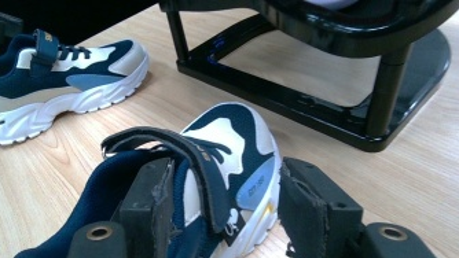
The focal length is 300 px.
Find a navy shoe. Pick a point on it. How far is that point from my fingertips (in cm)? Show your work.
Where the fingertips would meet: at (224, 181), depth ≈ 11.2 cm
Navy shoe: at (48, 78), depth ≈ 33.3 cm
Forward = object depth - fingertip depth = 33.3 - 11.2 = 22.1 cm
Right of the fingertips ≈ -18.0 cm
Down from the fingertips ≈ -10.2 cm
Distance = √(forward² + right² + down²) = √(22.1² + (-18.0)² + (-10.2)²) = 30.3 cm
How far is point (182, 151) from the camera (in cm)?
14.8
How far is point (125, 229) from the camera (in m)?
0.070
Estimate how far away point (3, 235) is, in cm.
26.7
